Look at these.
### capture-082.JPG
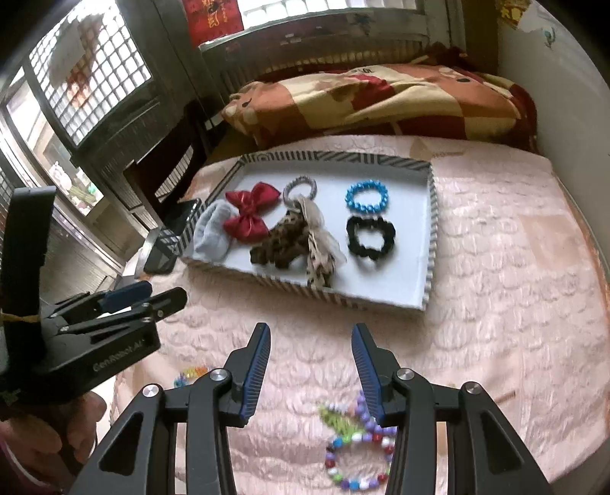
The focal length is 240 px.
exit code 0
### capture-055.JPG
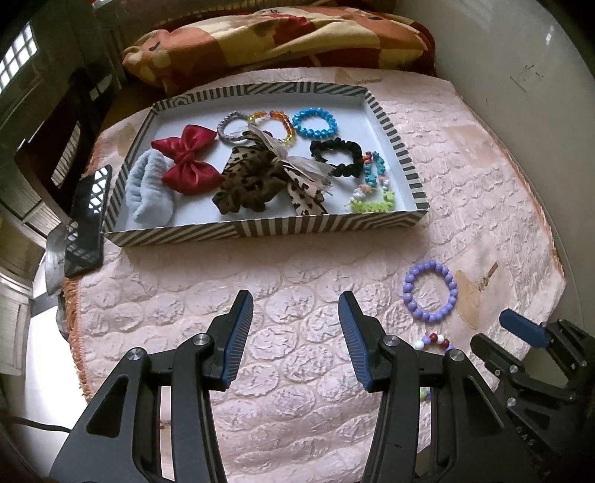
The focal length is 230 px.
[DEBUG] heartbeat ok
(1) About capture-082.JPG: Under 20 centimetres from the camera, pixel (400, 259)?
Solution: no
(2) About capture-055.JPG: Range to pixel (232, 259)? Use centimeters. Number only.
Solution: 20.2
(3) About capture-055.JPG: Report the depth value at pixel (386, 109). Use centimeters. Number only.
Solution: 31.1
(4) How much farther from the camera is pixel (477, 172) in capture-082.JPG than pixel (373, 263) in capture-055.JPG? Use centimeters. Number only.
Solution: 8.8
